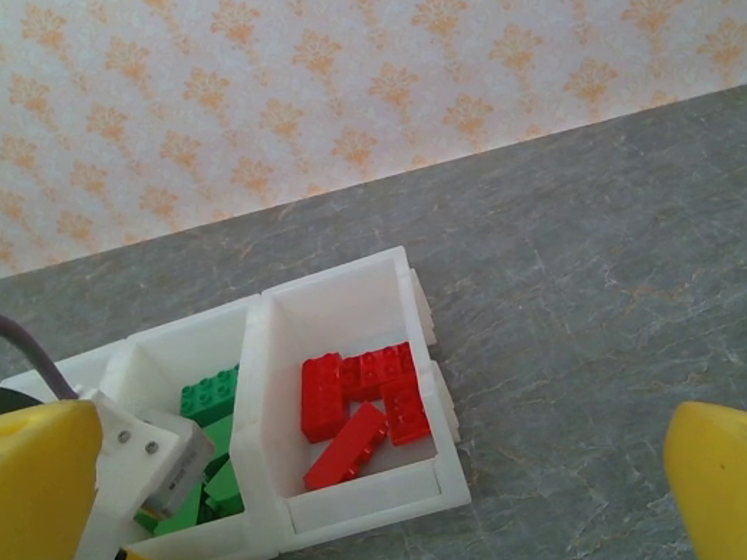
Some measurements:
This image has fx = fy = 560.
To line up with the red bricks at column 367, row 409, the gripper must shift left.
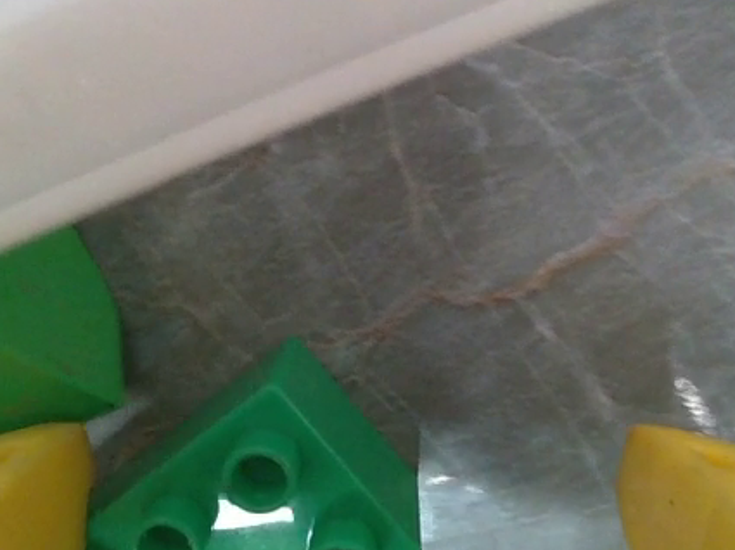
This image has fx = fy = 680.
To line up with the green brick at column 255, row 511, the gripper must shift left.
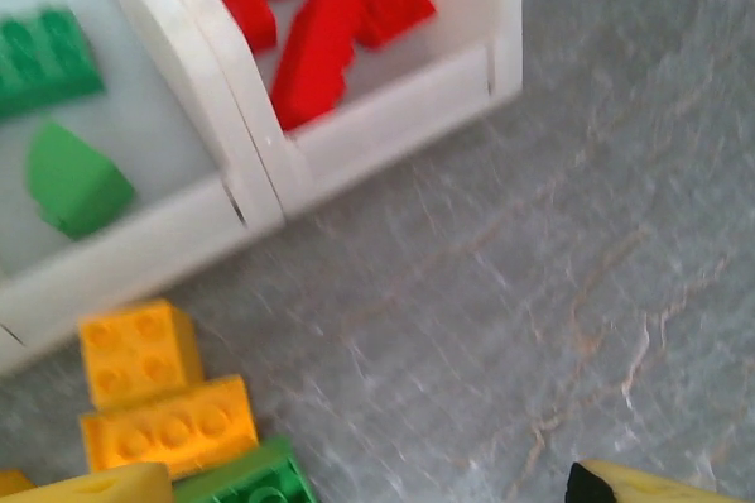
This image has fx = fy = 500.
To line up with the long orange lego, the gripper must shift left.
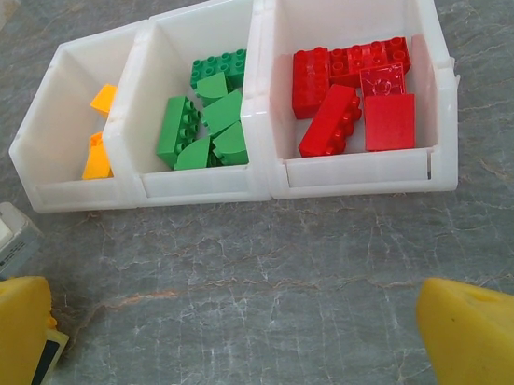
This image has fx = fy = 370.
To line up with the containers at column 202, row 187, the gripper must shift left.
